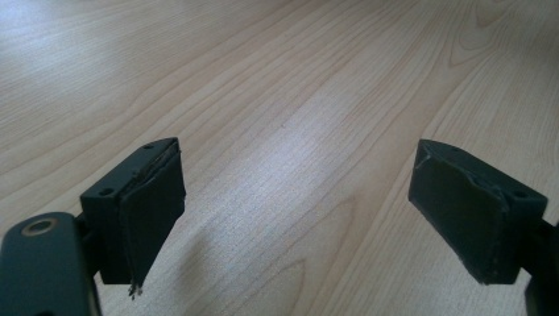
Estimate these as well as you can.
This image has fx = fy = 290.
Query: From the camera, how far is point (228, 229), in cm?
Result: 13 cm.
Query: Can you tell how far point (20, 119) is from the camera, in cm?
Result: 15 cm.
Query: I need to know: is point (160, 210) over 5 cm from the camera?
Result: Yep.
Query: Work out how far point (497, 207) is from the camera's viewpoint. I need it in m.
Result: 0.07 m.
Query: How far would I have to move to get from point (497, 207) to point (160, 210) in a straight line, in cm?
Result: 9 cm.
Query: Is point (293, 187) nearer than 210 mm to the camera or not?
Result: Yep.
